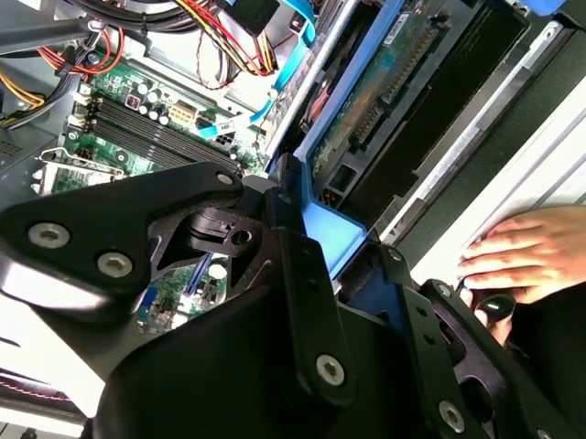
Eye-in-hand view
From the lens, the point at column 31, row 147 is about 30 centimeters away.
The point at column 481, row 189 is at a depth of 19 centimeters.
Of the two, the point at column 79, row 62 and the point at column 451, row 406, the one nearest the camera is the point at column 451, row 406.
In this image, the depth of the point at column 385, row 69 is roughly 13 centimeters.
